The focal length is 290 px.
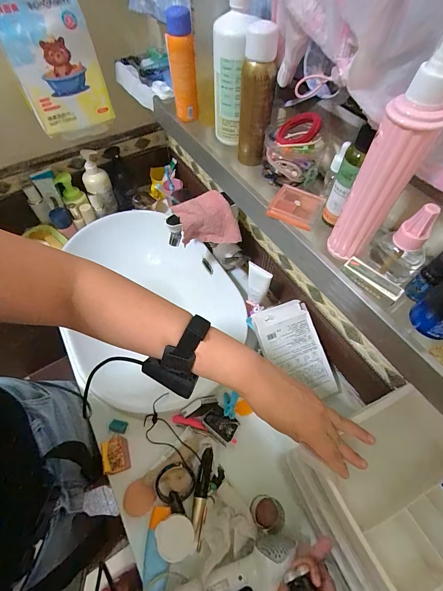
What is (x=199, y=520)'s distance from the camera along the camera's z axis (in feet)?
1.691

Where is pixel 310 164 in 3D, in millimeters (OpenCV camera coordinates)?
(120, -177, 382)

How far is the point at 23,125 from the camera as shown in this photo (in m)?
0.666

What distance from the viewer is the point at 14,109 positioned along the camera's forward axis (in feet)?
2.091

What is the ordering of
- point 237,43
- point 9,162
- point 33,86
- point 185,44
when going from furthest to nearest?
point 9,162 > point 33,86 > point 185,44 > point 237,43

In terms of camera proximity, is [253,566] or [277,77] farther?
[253,566]

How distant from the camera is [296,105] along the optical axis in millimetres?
370

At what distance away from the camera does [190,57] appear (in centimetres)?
43.4

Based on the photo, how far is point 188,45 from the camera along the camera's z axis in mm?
416

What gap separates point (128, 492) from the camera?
54.7 cm

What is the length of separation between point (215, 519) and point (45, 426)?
316 millimetres

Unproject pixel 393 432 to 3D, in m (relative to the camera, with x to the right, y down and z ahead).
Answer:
(0.233, 0.185, 0.398)

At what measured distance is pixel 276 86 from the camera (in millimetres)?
355

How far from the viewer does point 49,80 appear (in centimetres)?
55.8

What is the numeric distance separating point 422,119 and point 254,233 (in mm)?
490

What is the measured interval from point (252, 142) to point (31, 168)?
62.7 cm

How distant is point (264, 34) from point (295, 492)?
2.187ft

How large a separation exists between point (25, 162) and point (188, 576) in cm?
93.1

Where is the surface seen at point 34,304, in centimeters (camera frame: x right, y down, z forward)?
(-18.7, 0.9, 29.1)

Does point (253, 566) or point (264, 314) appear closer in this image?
point (253, 566)

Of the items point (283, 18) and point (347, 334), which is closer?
point (283, 18)

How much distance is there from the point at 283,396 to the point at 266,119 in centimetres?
36.9

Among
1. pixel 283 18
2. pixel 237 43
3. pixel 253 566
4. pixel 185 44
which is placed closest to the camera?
pixel 283 18
